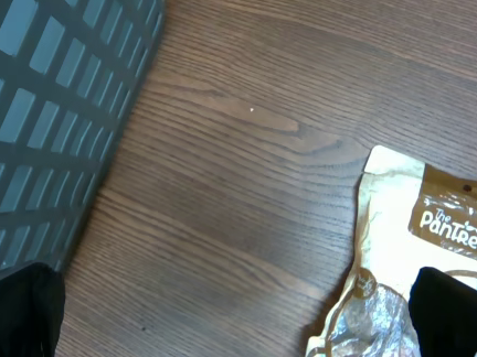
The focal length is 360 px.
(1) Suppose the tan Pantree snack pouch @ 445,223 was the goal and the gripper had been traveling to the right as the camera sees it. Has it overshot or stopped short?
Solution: stopped short
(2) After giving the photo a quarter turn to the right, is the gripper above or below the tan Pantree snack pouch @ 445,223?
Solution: above
